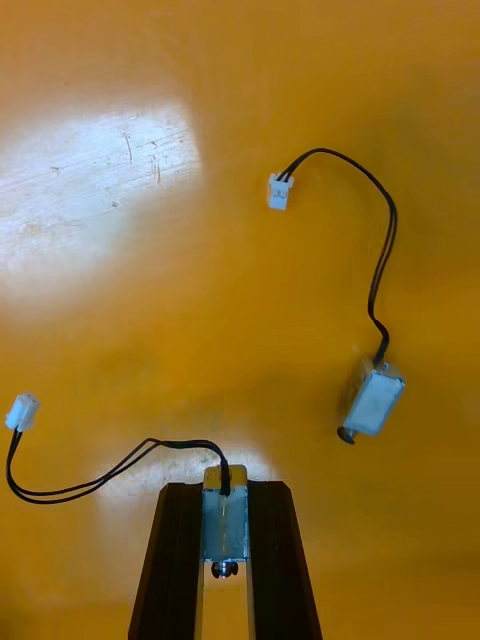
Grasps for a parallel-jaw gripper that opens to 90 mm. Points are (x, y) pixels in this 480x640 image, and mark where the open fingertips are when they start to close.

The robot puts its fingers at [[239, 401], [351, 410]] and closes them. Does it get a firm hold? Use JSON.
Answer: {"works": false, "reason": "finger_hits_object"}

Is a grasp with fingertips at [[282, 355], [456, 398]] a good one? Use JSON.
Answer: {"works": true}

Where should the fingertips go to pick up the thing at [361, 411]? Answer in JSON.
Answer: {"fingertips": [[316, 357], [428, 375]]}

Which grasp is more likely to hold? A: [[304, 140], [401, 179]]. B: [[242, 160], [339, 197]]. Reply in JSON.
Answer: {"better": "B", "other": "slips"}

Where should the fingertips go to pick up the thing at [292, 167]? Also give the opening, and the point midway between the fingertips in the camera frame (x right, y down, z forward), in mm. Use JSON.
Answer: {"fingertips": [[197, 127], [370, 234]], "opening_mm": 55, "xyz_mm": [15, -34, 105]}

